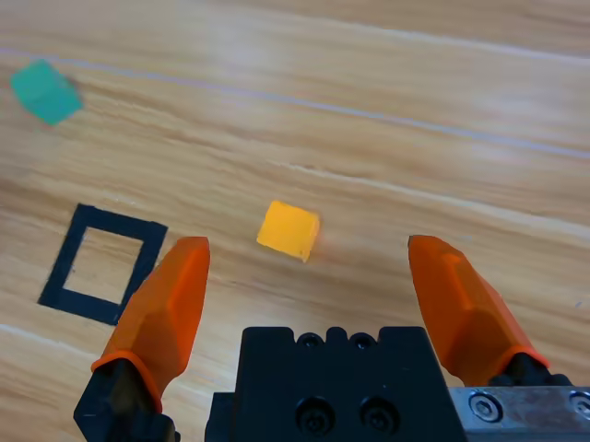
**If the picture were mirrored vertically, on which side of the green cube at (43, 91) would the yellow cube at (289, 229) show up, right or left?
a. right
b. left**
a. right

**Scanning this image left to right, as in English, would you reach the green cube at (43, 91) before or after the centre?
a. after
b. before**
b. before

